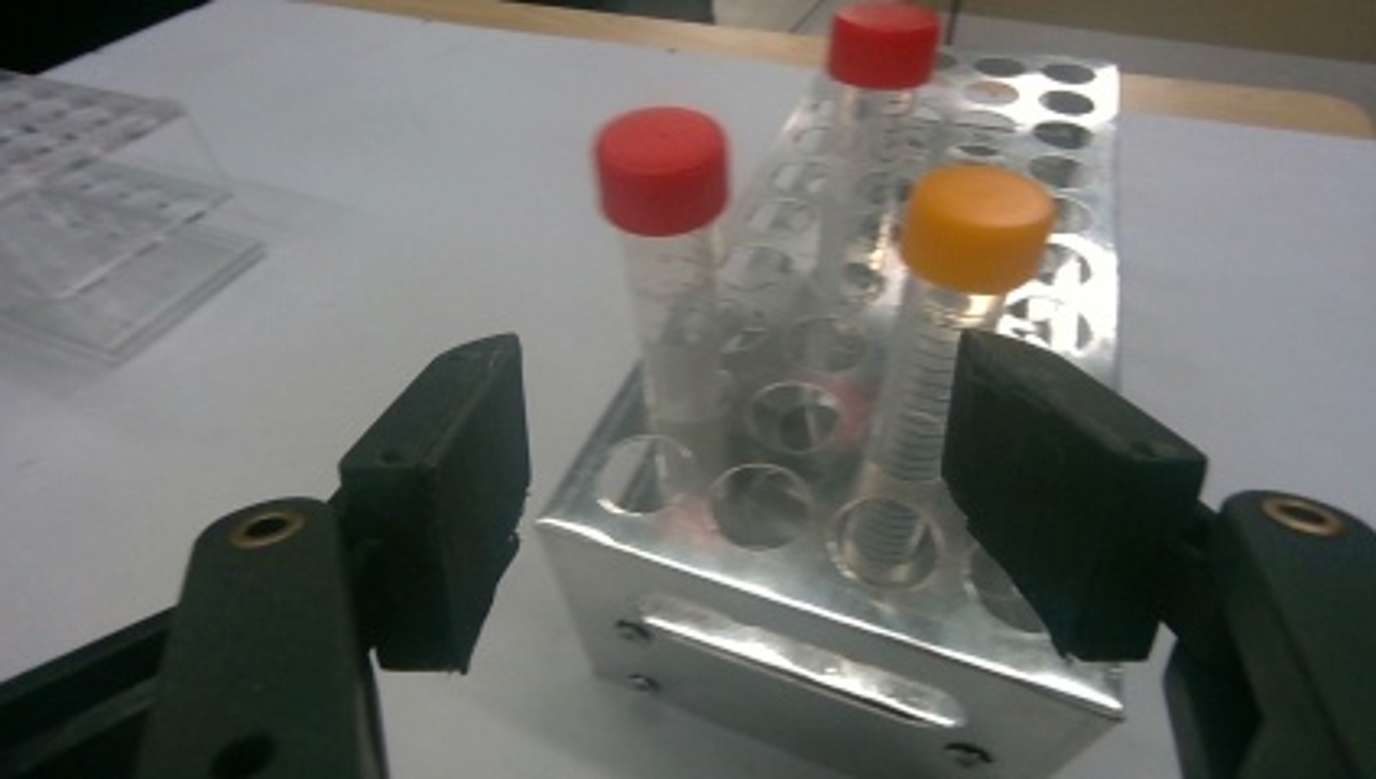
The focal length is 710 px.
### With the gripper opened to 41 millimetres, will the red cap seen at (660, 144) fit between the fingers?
Yes

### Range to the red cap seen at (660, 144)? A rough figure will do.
105 millimetres

